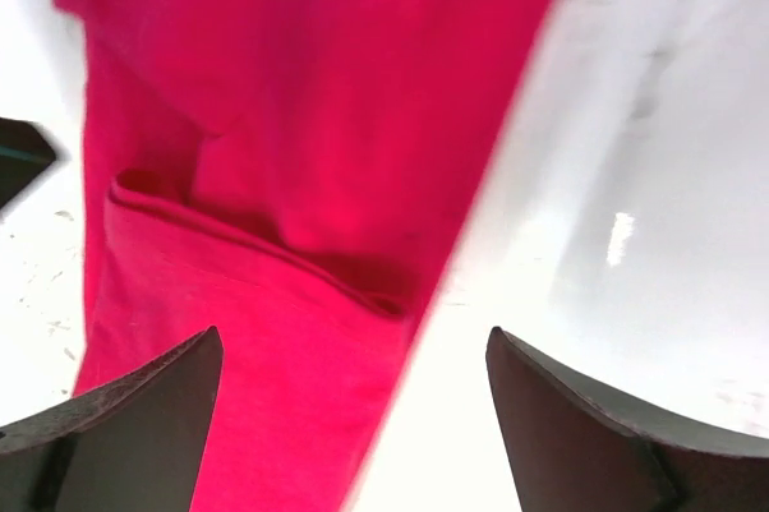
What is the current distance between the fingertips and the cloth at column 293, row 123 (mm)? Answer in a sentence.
The distance from the fingertips to the cloth is 78 mm.
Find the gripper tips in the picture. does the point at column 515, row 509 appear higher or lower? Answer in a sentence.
The point at column 515, row 509 is lower in the picture.
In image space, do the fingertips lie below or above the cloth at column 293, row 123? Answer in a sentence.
The fingertips appear below the cloth at column 293, row 123 in the shot.
